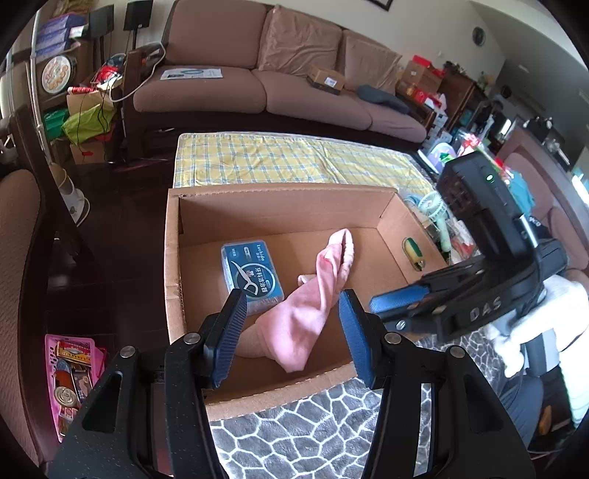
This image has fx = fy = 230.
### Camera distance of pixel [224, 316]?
The camera is 9.3 cm from pixel [224, 316].

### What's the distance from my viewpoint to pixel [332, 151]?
The depth is 59.2 cm.

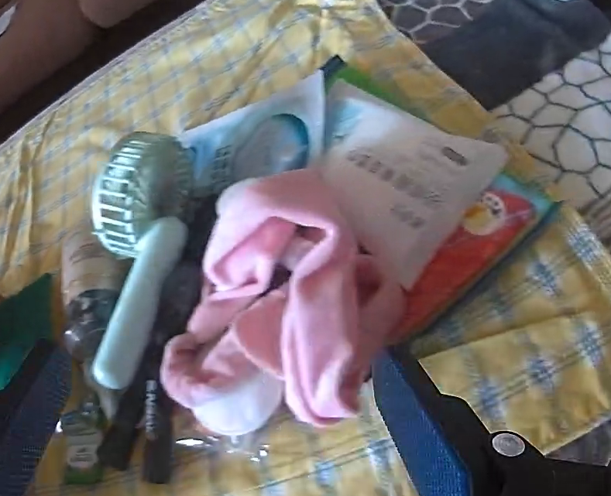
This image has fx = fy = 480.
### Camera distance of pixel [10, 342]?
The camera is 29.0 cm from pixel [10, 342].

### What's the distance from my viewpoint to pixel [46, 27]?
The depth is 88.6 cm.

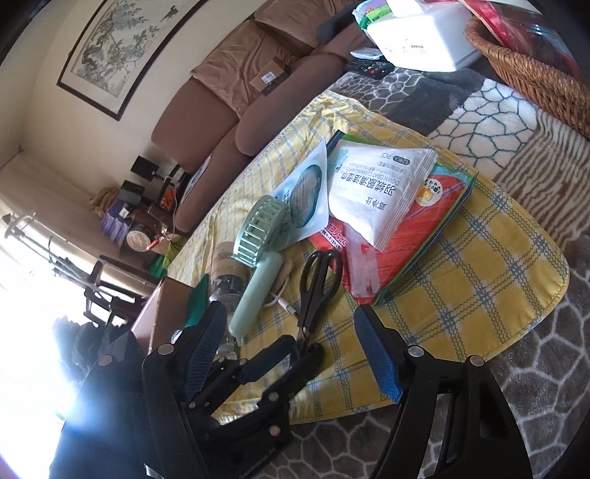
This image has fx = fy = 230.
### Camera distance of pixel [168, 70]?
The camera is 115.9 cm from pixel [168, 70].

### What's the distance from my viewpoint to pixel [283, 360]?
The depth is 20.3 cm.

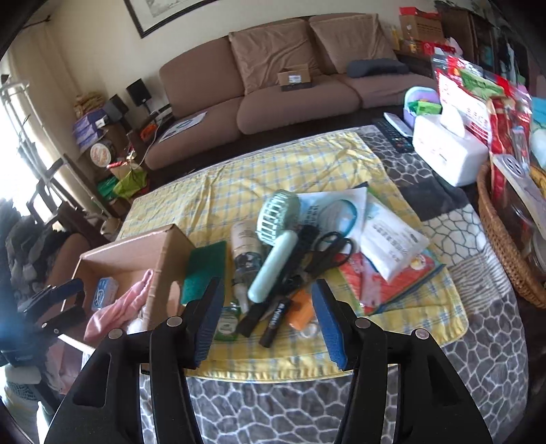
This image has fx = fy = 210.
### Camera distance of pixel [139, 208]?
The camera is 60.8 cm from pixel [139, 208].

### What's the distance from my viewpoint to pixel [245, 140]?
The depth is 101.9 cm.

